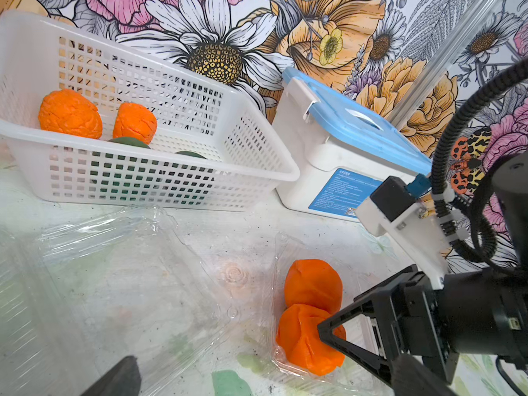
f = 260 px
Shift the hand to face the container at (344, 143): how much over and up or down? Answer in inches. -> Jog 4.6 inches to the right and 0.3 inches up.
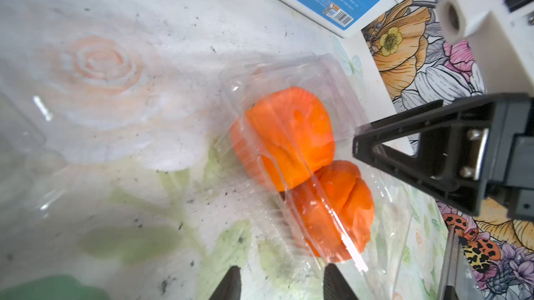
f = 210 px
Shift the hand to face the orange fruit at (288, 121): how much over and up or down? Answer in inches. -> Jog 0.1 inches to the right and 1.9 inches up.
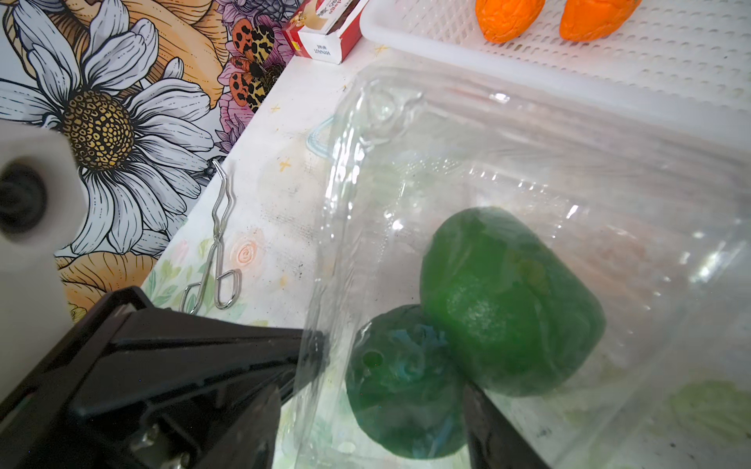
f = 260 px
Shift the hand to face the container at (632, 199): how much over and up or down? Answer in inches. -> Jog 7.8 inches to the right and 1.1 inches up.
